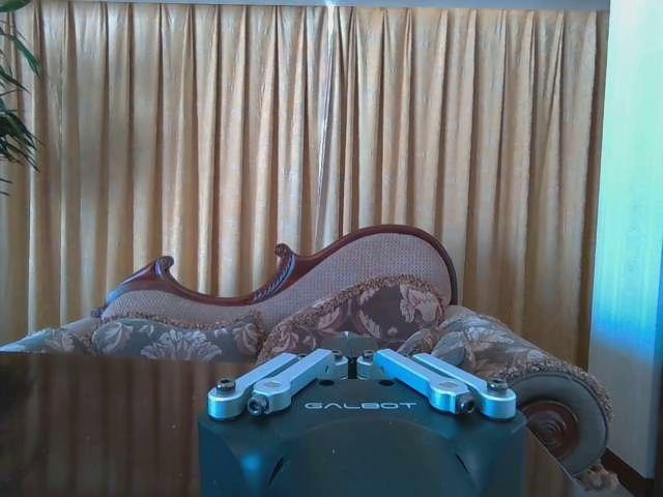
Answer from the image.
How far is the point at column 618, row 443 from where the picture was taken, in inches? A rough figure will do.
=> The point at column 618, row 443 sits 69 inches from the camera.
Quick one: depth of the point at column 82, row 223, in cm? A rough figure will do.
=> In camera coordinates, the point at column 82, row 223 has a depth of 246 centimeters.
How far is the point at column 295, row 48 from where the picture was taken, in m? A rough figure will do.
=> The distance from the camera to the point at column 295, row 48 is 2.36 meters.
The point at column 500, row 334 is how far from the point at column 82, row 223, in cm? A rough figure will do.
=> The direct distance between the point at column 82, row 223 and the point at column 500, row 334 works out to 240 centimeters.
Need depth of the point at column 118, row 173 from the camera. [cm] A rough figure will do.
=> The distance between the lens and the point at column 118, row 173 is 245 centimeters.
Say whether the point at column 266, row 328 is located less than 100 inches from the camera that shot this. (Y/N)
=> Y
